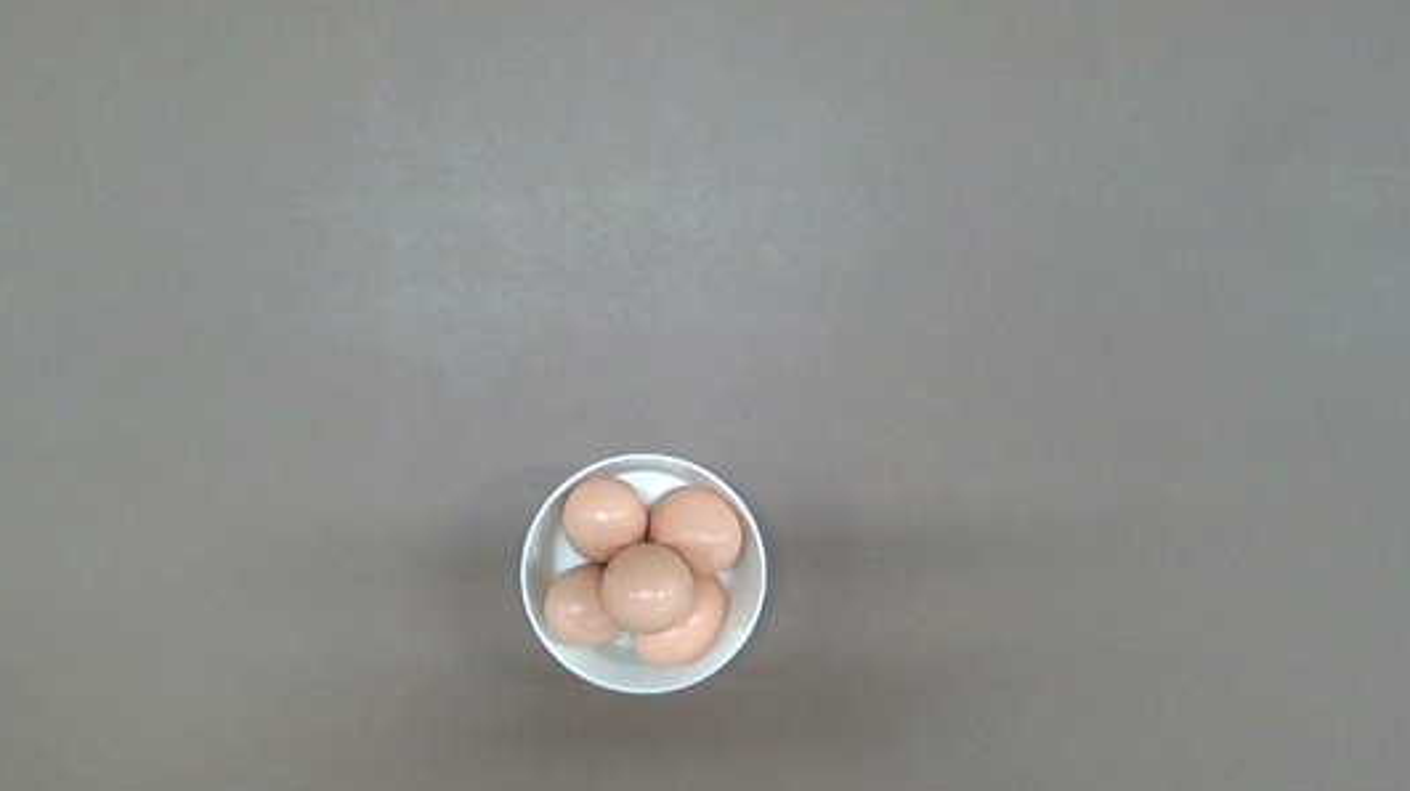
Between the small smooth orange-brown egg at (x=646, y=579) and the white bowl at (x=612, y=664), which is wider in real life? The white bowl
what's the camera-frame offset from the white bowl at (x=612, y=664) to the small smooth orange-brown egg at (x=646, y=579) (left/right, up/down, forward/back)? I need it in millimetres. 16 mm to the right / 45 mm up / 49 mm back
